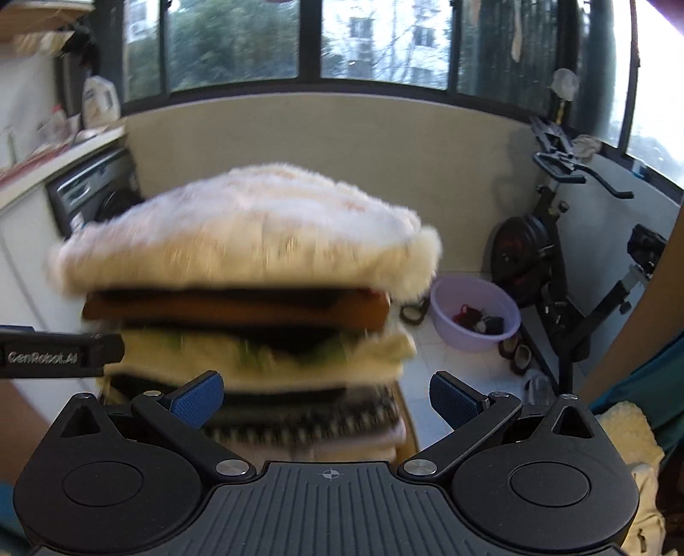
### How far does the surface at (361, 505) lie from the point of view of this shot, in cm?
4.8 cm.

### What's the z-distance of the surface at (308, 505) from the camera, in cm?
4.8 cm.

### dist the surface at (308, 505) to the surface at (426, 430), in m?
1.176 m.

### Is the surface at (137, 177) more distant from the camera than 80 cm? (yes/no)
Yes.

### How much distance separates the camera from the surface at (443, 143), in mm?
1428 mm.

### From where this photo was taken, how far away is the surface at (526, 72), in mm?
1304 mm.

